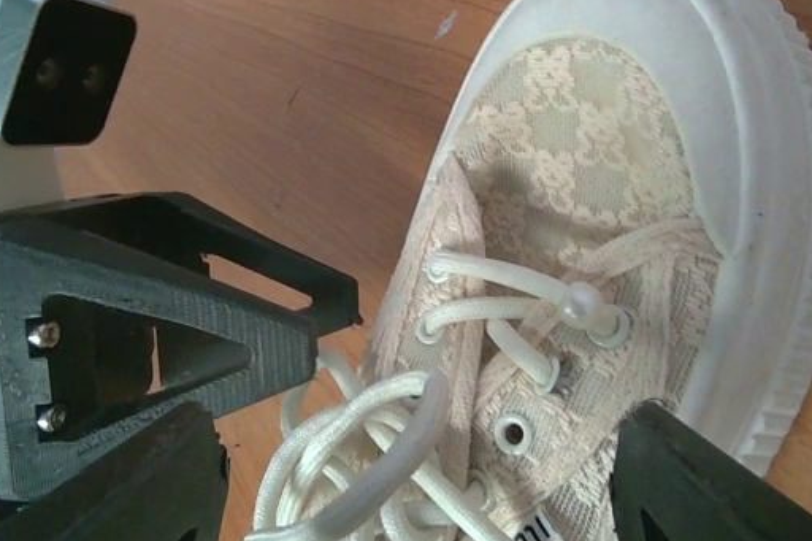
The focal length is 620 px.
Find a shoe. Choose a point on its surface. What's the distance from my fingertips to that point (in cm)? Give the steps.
Where the fingertips would meet: at (416, 434), depth: about 9.5 cm
Shoe: at (625, 240), depth: about 12.5 cm
Forward = object depth - fingertip depth = 12.5 - 9.5 = 3.0 cm
Right of the fingertips: about 4.2 cm
Down from the fingertips: about -2.9 cm
Total distance = sqrt(forward^2 + right^2 + down^2) = sqrt(3.0^2 + 4.2^2 + (-2.9)^2) = 5.9 cm
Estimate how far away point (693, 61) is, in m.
0.122
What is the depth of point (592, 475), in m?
0.122
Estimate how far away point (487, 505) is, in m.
0.134
